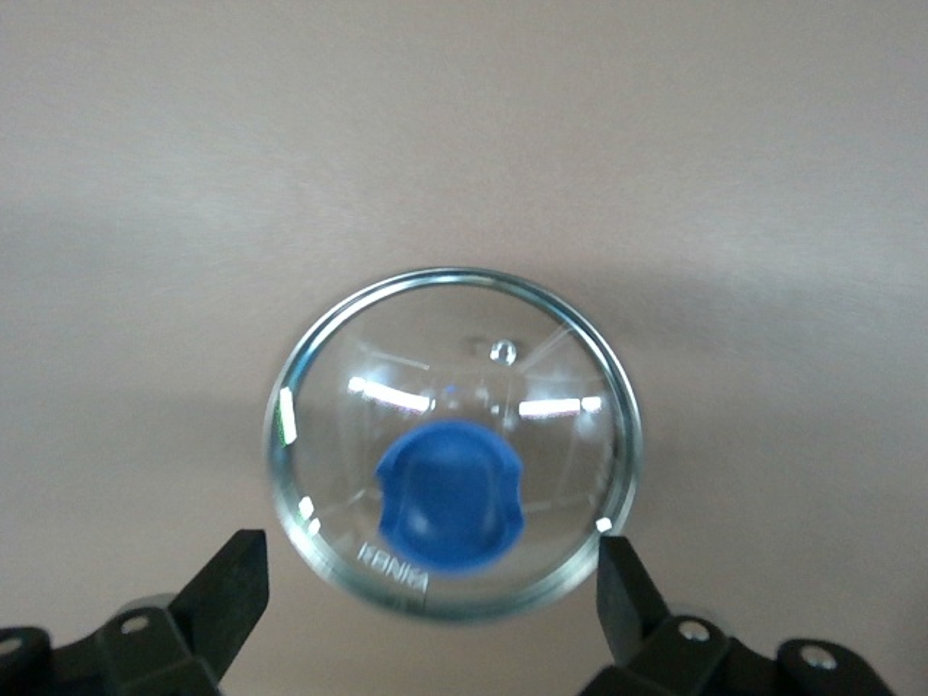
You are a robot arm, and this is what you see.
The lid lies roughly 2.3 inches from the fingertips.
